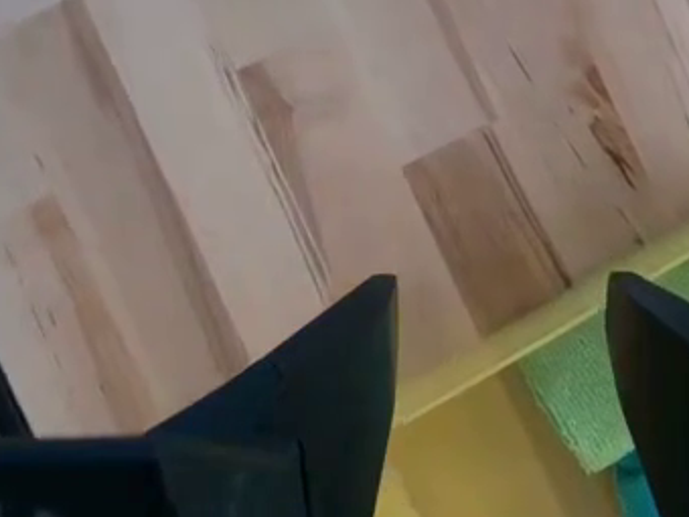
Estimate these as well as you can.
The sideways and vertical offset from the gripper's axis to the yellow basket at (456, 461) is 0.003 m left and 0.137 m down.
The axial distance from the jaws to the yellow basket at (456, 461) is 0.110 m.
